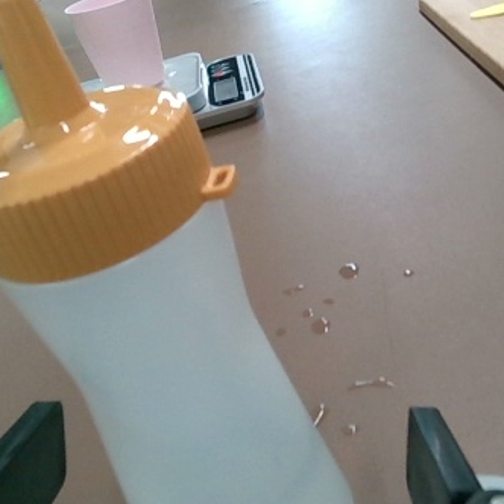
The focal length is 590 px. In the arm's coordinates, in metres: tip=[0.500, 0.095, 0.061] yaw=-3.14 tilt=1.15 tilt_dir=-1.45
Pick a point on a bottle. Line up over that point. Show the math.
Bottle: at (155, 342)
Where the gripper would land: (241, 419)
Error right in the picture ~ -0.003 m
Error up in the picture ~ -0.019 m (as if seen from straight overhead; perspective puts the point's pixel above the landing spot)
Picture right, in the arm's axes = (cos(yaw), sin(yaw)) = (cos(-3.14), sin(-3.14)) = (-1.000, -0.002)
Picture up, in the arm's axes = (-sin(yaw), cos(yaw)) = (0.002, -1.000)
Move = error right * picture right + error up * picture up = -0.003 * (-1.000, -0.002) + (-0.019) * (0.002, -1.000) = (0.003, 0.019) m
New position = tip + move = (0.500, 0.095) + (0.003, 0.019) = (0.503, 0.114) m
Length of the move = sqrt(0.003**2 + 0.019**2) = 0.019 m
Already lined up (within 0.02 m)? 0.019 < 0.02, so yes
